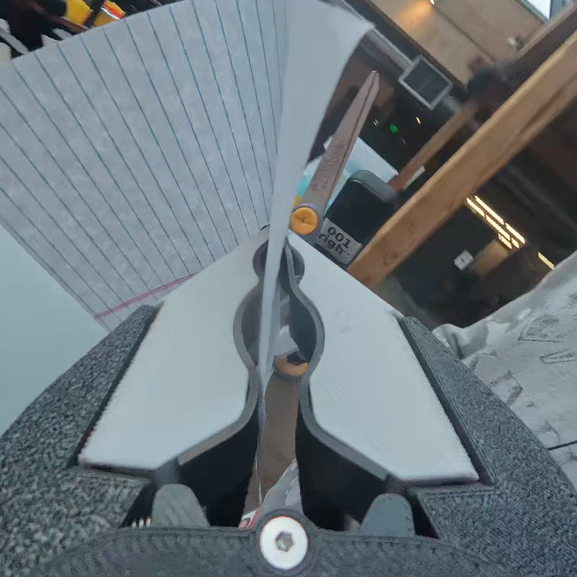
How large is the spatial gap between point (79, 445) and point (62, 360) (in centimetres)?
59.8

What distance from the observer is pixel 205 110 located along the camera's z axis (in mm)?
156

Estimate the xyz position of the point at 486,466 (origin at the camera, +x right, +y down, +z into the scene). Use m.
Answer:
(0.031, 0.028, 0.067)

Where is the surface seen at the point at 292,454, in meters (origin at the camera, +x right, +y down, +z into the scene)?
(0.008, 0.786, 1.992)

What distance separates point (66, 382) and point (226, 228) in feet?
0.375

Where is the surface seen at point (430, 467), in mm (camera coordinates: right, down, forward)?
(22, 28, 66)

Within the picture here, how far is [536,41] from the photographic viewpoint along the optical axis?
13.907 ft

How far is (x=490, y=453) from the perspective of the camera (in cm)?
6.8

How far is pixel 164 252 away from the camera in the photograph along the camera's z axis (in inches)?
6.97

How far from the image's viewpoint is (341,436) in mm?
70

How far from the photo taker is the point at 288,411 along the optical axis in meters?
2.241

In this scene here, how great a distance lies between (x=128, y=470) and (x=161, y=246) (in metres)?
0.125

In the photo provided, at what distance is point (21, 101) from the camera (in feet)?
0.450

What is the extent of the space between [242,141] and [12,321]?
1.832ft

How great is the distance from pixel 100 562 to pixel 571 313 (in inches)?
14.50

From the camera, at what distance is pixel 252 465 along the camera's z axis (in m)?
0.078

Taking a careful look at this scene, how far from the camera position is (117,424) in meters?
0.070
